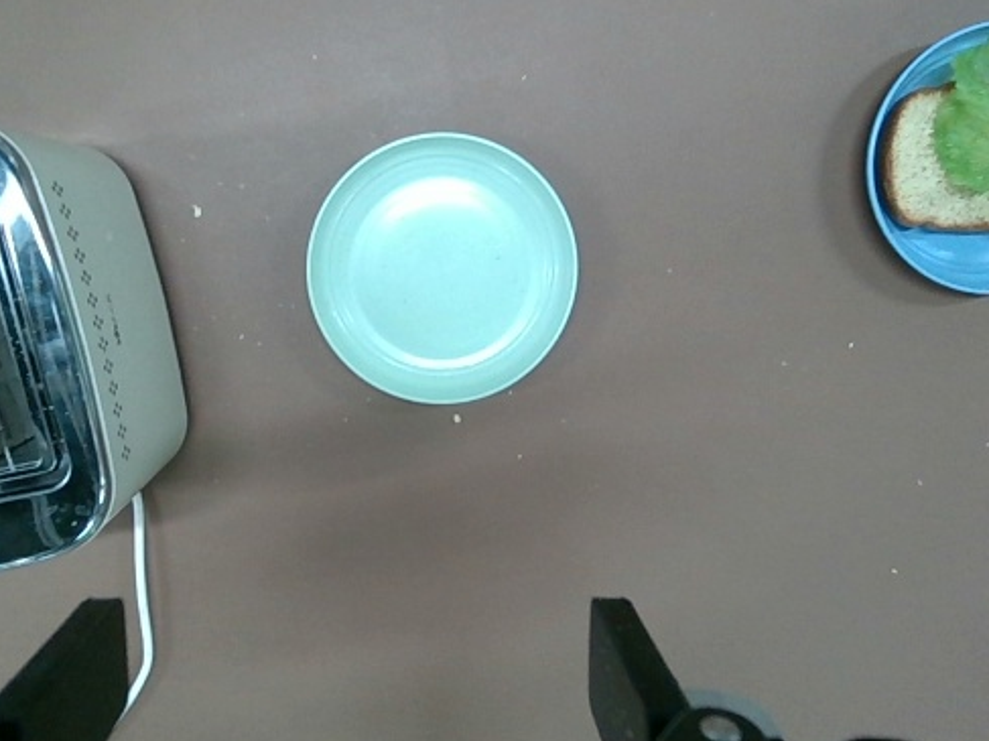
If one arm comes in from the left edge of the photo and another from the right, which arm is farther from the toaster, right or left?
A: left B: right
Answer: B
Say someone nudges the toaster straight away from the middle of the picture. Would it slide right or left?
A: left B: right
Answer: A
